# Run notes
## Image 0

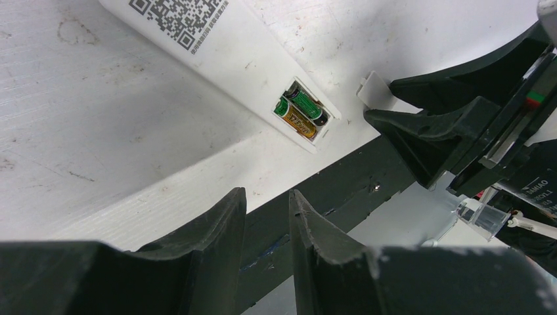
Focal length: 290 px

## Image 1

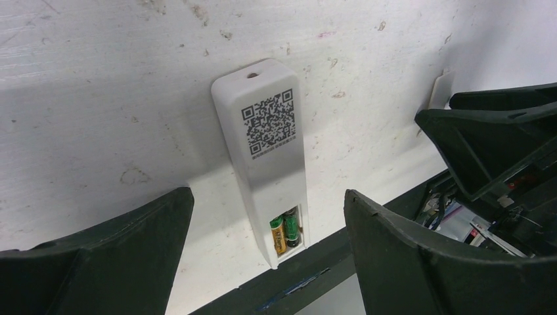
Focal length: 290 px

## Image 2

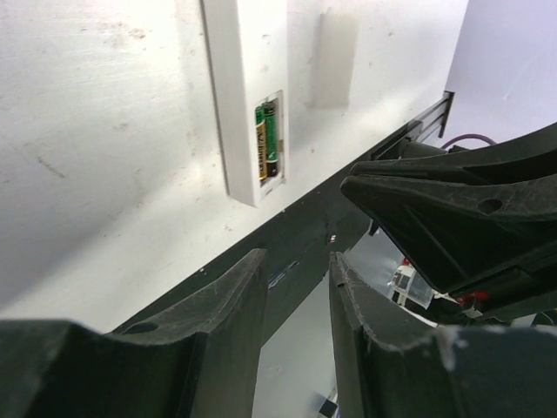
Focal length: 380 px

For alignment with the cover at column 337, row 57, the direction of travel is right.
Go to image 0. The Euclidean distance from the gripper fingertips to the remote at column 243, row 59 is 6.7cm.
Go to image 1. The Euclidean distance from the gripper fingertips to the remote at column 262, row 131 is 3.7cm.
